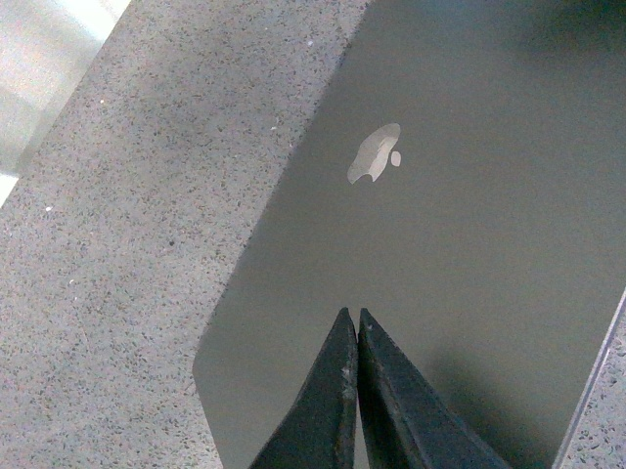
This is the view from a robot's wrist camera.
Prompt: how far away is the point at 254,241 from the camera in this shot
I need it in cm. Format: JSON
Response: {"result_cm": 26.1}

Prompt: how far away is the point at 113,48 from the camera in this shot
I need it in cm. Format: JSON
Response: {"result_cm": 33.3}

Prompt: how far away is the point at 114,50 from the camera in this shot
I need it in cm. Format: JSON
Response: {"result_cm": 33.3}

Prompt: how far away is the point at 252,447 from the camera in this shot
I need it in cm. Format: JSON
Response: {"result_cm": 23.6}

